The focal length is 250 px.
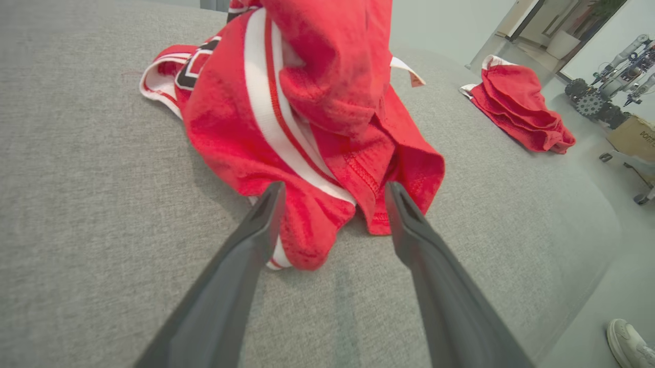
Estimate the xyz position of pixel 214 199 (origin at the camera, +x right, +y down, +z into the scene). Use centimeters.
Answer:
(-6.3, 1.3, 14.1)

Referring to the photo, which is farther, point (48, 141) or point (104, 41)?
point (104, 41)

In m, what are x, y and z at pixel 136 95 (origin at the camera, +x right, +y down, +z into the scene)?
(-0.129, -0.055, 0.166)

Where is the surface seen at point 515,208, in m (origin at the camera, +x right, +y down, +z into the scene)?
(0.192, 0.033, 0.249)

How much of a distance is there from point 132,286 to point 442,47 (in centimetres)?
110.1

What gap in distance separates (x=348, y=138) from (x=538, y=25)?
5.553 m

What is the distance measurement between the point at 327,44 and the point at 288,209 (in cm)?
7.1

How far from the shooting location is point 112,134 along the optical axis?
143 millimetres

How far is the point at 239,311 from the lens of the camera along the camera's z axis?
6.5cm

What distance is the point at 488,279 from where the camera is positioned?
7.35 inches

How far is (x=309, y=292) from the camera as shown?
132 mm

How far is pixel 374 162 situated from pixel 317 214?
0.049 meters

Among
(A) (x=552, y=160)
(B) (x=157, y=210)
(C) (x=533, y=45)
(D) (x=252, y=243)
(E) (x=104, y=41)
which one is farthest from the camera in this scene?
(C) (x=533, y=45)

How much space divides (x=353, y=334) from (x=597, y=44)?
181.13 inches

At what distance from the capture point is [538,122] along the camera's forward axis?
0.331 metres

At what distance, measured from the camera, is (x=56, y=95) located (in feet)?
0.479

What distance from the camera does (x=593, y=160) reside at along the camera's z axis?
1.657 meters

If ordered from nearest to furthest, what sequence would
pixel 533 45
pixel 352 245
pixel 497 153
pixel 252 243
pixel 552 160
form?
1. pixel 252 243
2. pixel 352 245
3. pixel 497 153
4. pixel 552 160
5. pixel 533 45

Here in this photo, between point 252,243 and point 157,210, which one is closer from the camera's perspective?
point 252,243

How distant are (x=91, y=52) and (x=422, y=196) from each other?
0.865ft

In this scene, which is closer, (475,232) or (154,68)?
(154,68)

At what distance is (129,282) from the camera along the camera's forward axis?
0.350 ft

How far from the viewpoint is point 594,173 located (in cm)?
149.6
